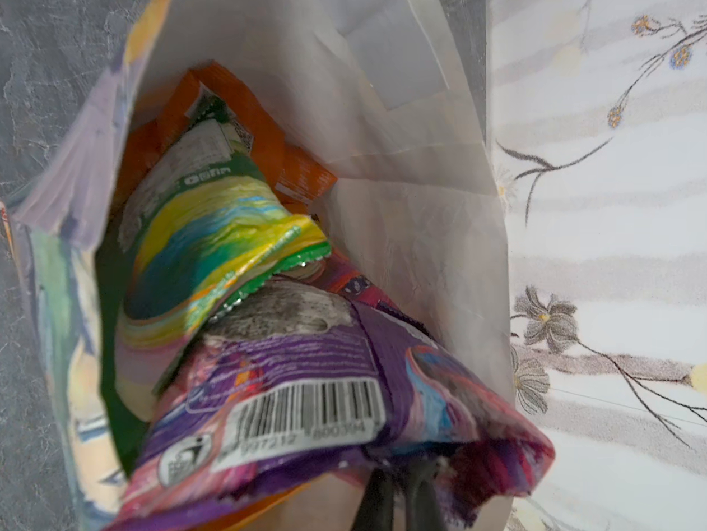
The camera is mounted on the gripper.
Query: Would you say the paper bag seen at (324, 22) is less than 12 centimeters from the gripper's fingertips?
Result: no
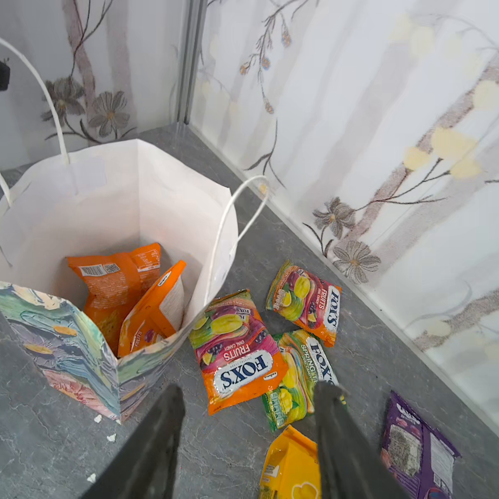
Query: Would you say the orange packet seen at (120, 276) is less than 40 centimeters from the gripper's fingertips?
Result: yes
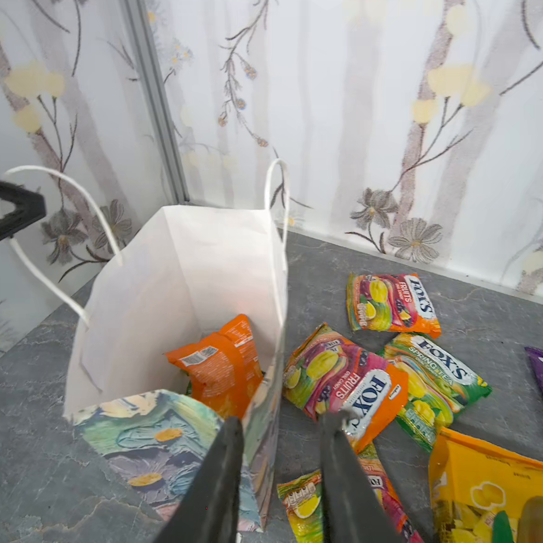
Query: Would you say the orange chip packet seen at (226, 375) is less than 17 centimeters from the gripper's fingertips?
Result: no
